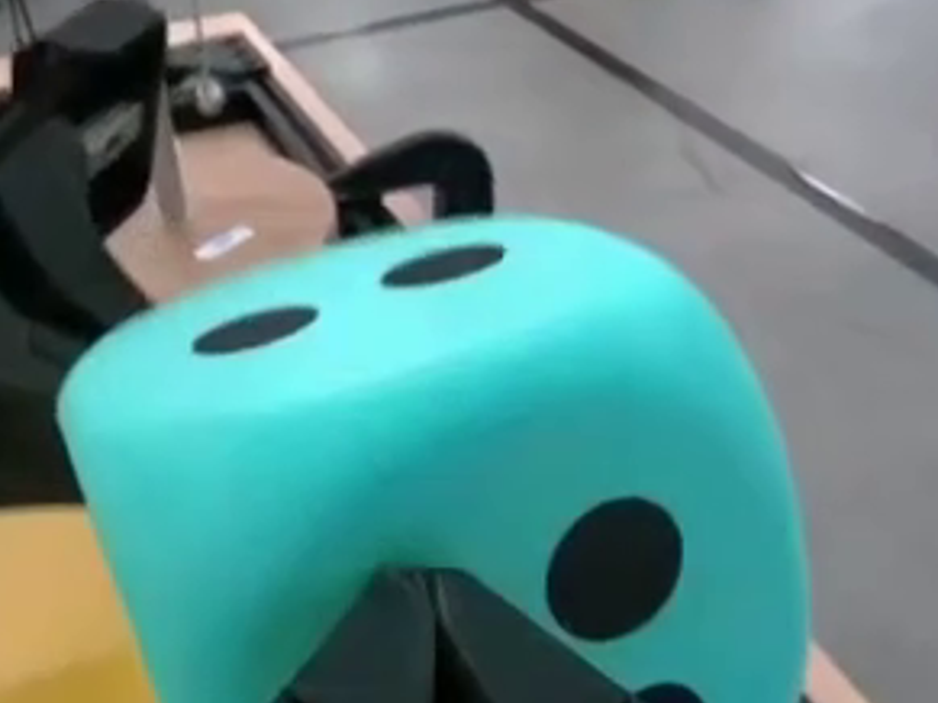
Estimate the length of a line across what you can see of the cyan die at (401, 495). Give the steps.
Real span ≈ 8.1 cm
Edge pixels: (88, 495), (794, 495)
Apparent span = 794 - 88 = 706 px
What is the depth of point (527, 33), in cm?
288.2
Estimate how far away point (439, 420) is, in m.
0.100
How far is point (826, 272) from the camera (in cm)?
192.5
